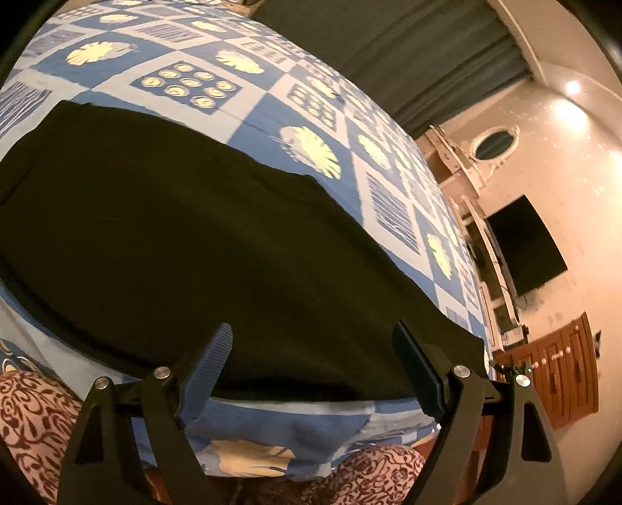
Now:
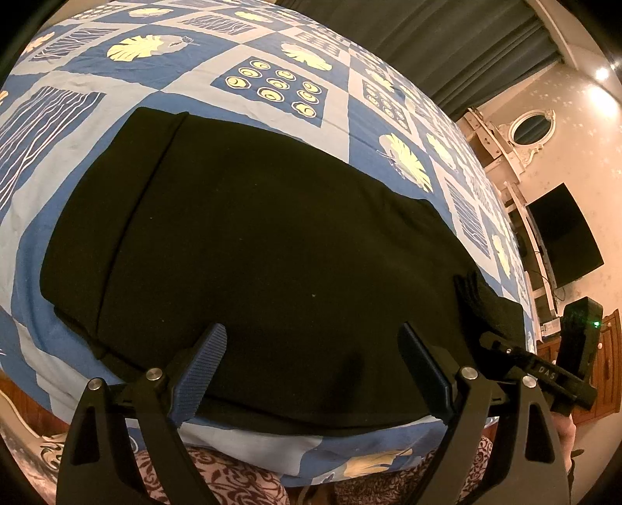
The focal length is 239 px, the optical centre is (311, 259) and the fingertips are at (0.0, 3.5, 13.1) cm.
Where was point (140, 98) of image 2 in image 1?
[73, 95]
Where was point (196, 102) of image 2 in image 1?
[111, 98]
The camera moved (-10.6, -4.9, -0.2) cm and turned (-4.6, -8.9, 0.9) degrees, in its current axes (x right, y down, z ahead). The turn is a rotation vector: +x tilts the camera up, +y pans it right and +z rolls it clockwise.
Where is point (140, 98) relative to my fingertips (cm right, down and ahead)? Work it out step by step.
In image 1: (73, 95)
Lens distortion: too large to triangulate
Estimated depth ≈ 14.3 cm
Right of the camera ≈ -16.4 cm
Down from the camera ≈ -15.5 cm
From the fingertips = (right, down, depth) − fingertips = (-16.4, -15.5, 14.3) − (0.0, 3.5, 13.1) = (-16.4, -19.0, 1.2) cm
Between the fingers? no
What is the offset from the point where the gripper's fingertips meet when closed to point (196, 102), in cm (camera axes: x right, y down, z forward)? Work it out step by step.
In image 1: (111, 98)
Lens distortion: too large to triangulate
Estimated depth ≈ 17.7 cm
Right of the camera ≈ -11.4 cm
Down from the camera ≈ -15.6 cm
From the fingertips = (right, down, depth) − fingertips = (-11.4, -15.6, 17.7) − (0.0, 3.5, 13.1) = (-11.4, -19.1, 4.6) cm
Between the fingers? no
